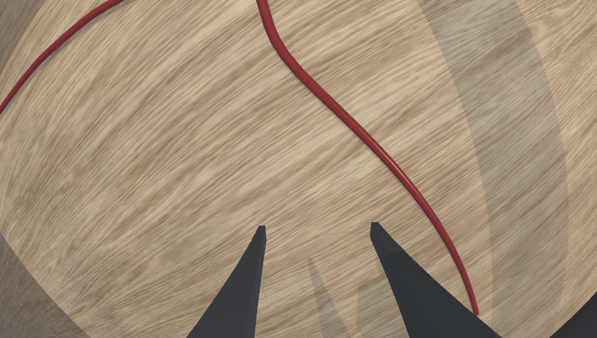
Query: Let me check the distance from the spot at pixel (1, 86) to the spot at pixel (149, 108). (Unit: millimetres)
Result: Roughly 185 millimeters
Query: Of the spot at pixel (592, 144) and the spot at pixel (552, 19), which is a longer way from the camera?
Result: The spot at pixel (592, 144)
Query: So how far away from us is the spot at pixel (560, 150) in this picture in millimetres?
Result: Roughly 178 millimeters
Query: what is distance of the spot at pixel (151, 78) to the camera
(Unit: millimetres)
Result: Roughly 156 millimeters
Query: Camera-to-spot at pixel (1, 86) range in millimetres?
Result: Roughly 145 millimeters
